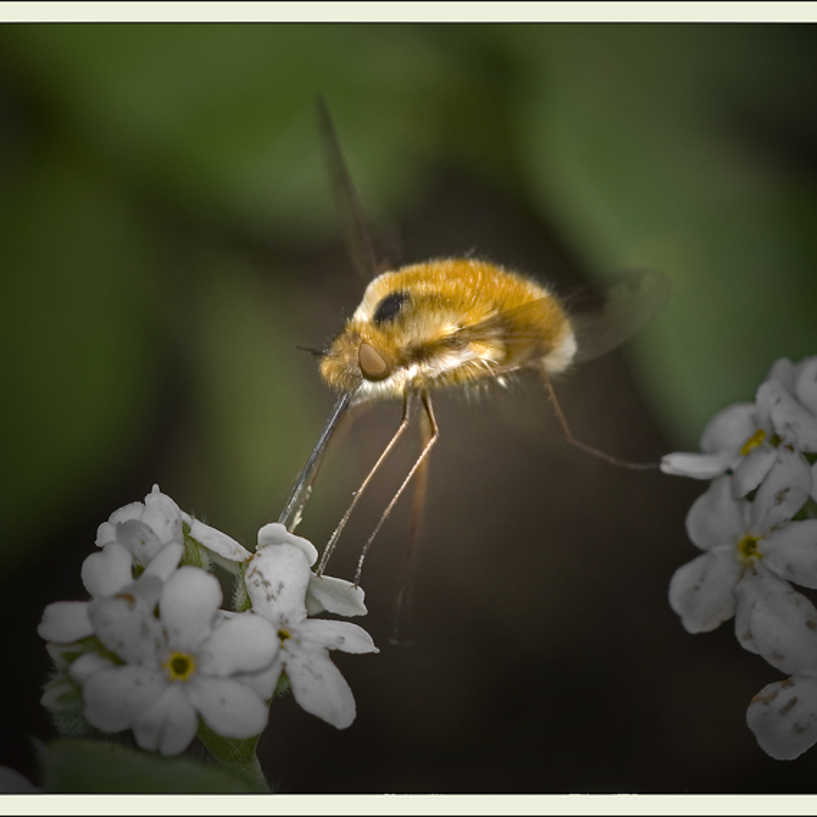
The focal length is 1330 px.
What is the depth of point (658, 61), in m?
0.055
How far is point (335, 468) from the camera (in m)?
0.054
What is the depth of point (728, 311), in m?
0.056
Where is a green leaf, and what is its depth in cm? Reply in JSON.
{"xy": [130, 771], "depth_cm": 4.9}
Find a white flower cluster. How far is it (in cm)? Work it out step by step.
Pixel: (800, 541)
Edge pixels: (780, 360), (811, 745)
Apparent size = √((811 - 780)² + (745 - 360)²) = 386 px
Actual size ≈ 1.6 cm
Depth = focal length × actual size / apparent size = 1330 × 1.6 / 386 = 5.5 cm
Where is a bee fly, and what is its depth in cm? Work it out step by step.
Pixel: (452, 345)
Edge pixels: (279, 518), (655, 272)
Apparent size = √((655 - 279)² + (518 - 272)²) = 449 px
Actual size ≈ 1.7 cm
Depth = focal length × actual size / apparent size = 1330 × 1.7 / 449 = 5.0 cm
